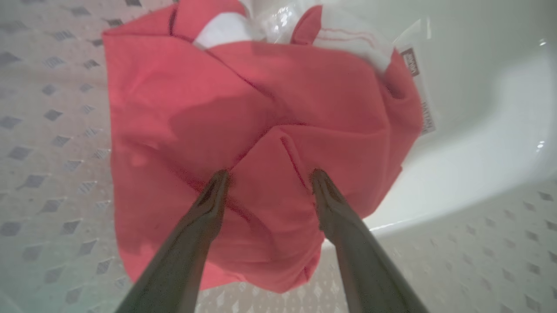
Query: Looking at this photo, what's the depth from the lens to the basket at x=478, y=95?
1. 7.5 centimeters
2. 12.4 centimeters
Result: 2. 12.4 centimeters
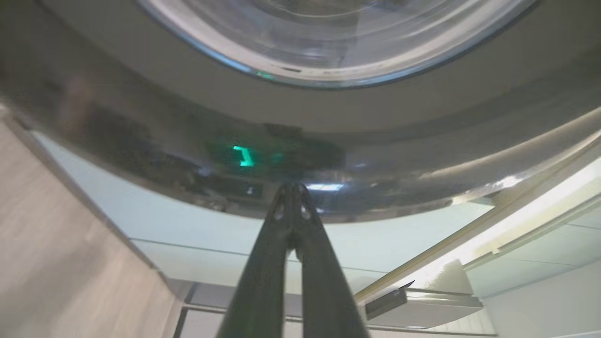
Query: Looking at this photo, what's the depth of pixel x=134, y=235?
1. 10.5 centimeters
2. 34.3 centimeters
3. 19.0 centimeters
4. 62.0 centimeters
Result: 4. 62.0 centimeters
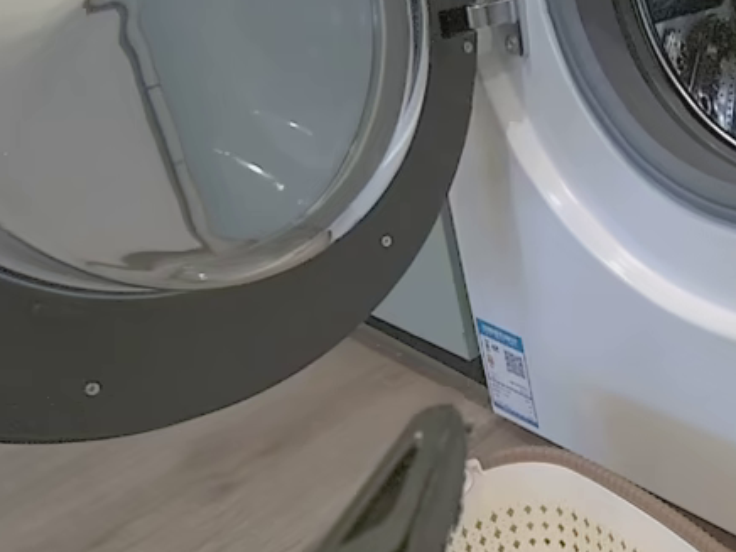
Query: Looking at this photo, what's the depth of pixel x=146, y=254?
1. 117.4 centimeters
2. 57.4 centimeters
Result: 2. 57.4 centimeters
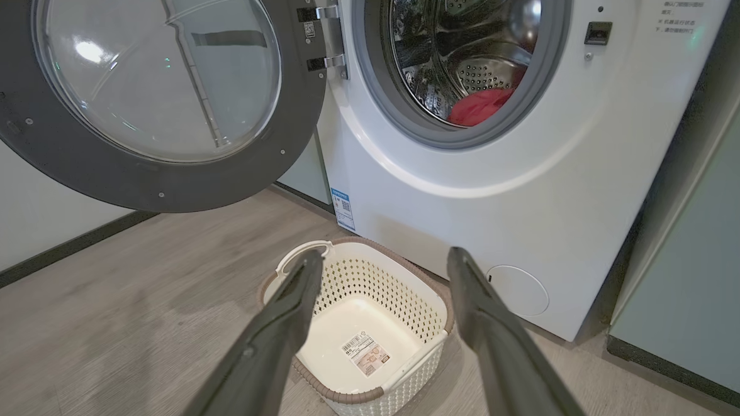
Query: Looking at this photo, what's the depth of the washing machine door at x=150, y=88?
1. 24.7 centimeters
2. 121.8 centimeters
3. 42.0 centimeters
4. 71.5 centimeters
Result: 3. 42.0 centimeters
